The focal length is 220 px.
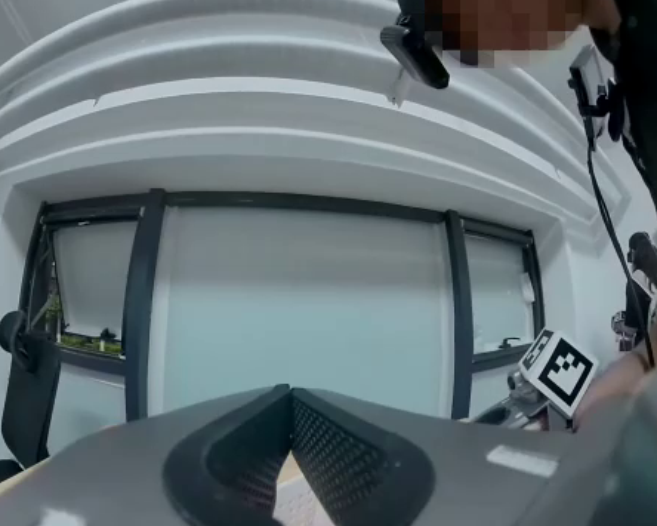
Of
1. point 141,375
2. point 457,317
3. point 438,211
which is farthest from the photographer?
point 438,211

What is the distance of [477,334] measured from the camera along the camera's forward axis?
4.183 ft

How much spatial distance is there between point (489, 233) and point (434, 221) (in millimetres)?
441

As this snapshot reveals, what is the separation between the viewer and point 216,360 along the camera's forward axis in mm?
913

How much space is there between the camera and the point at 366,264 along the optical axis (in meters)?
1.23

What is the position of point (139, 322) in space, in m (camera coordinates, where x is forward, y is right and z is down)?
(0.765, -0.843, 0.262)

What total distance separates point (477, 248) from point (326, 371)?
1277 millimetres

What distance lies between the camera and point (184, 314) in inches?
36.37

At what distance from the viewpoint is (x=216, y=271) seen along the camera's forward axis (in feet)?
3.34

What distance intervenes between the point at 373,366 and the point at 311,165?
3.333 feet

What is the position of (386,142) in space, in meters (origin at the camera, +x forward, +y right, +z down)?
(1.036, 0.296, -0.581)

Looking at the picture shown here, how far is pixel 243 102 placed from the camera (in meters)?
0.79

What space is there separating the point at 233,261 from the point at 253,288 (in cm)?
17.5

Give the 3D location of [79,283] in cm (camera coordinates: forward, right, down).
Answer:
(86.9, -153.5, 10.1)

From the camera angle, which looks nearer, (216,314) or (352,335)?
(216,314)

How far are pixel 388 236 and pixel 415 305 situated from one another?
42.3 centimetres

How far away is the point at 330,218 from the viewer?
4.081 feet

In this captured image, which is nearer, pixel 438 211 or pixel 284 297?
pixel 284 297

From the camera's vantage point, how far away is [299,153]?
0.87 metres

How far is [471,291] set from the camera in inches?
52.89

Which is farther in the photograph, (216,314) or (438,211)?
(438,211)

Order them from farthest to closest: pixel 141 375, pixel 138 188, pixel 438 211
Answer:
pixel 438 211 > pixel 138 188 > pixel 141 375

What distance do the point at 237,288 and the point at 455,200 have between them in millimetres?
1279
